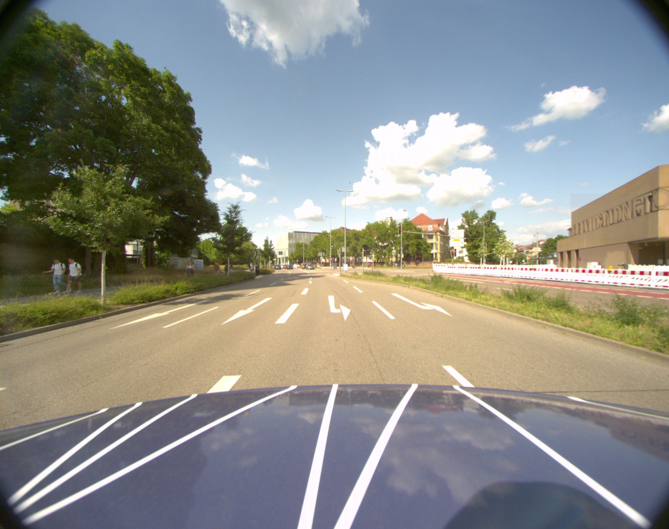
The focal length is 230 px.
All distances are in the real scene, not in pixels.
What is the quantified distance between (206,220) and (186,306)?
574 inches

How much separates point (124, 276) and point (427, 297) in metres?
23.6

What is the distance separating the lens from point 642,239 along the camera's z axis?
1664 centimetres

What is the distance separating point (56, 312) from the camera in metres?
6.62

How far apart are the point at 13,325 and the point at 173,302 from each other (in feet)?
16.9

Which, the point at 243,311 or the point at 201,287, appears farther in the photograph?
the point at 201,287

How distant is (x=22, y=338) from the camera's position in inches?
223

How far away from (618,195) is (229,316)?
30377 mm

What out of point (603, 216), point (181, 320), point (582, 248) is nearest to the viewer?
point (181, 320)

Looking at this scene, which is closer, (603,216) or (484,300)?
(484,300)

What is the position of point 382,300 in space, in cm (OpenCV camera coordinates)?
(205, 145, 1035)

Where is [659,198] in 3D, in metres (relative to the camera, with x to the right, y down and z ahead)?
(20.91, -4.44, 15.19)

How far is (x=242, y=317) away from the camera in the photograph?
780cm

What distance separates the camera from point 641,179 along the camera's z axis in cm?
1673

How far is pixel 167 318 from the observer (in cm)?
782

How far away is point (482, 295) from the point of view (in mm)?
10397

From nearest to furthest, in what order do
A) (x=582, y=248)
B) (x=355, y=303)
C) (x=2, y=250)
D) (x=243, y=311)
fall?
(x=243, y=311)
(x=355, y=303)
(x=2, y=250)
(x=582, y=248)

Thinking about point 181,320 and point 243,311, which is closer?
point 181,320

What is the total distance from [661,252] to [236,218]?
33.0 meters

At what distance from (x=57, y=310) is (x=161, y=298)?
392cm

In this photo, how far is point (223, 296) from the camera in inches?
524

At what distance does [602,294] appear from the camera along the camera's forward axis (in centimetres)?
1142

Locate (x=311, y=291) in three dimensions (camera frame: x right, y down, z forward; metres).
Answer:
(-1.48, 1.49, 14.28)
